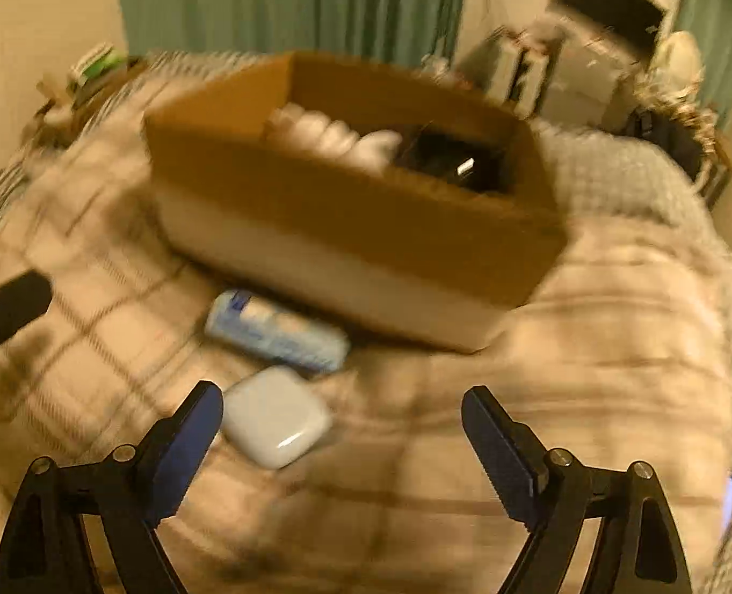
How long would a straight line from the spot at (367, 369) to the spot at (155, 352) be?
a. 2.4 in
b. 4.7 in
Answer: b. 4.7 in
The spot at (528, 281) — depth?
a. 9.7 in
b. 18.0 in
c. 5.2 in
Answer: c. 5.2 in
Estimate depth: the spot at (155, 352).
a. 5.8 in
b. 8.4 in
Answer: a. 5.8 in
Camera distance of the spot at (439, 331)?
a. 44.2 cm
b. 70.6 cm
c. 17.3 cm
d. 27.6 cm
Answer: c. 17.3 cm
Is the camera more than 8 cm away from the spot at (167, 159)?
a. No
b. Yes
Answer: b. Yes
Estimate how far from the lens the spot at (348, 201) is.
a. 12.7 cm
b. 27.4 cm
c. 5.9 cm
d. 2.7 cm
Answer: a. 12.7 cm
